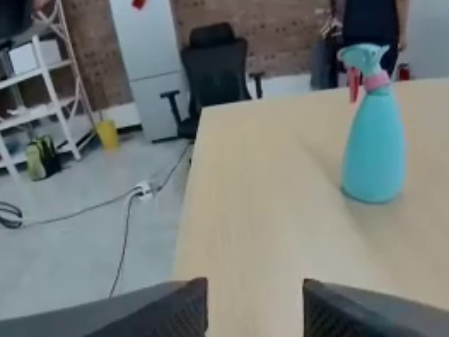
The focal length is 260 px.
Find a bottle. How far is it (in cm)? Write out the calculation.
Location: (369, 132)
Opposite edges: (351, 124), (401, 123)
Apparent size = sqrt((401 - 351)**2 + (124 - 123)**2) = 50 px
Physical size ~ 5.7 cm
Depth = focal length * physical size / apparent size = 260 * 5.7 / 50 = 29.6 cm
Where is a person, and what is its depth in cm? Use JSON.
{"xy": [373, 11], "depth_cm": 151.7}
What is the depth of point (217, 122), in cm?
63.9
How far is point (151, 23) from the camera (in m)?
2.041
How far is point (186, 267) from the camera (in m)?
0.256
